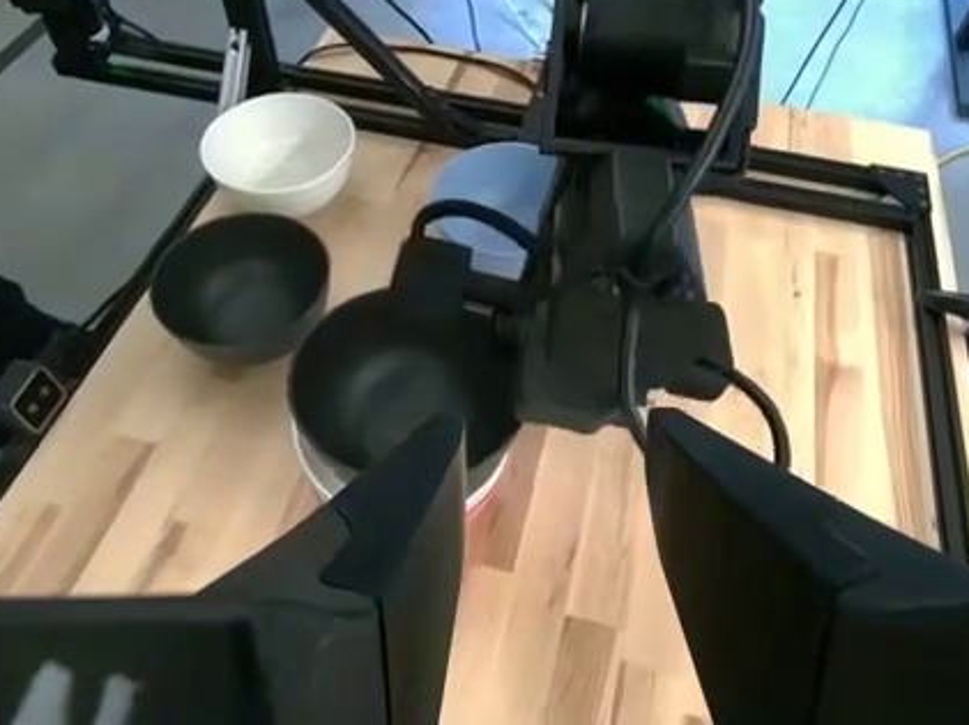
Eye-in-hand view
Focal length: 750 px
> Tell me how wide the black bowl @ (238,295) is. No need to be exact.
Something like 0.14 m.
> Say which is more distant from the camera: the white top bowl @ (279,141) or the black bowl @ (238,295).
I'd go with the white top bowl.
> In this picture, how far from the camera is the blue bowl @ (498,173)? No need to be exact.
Somewhere near 0.76 m.
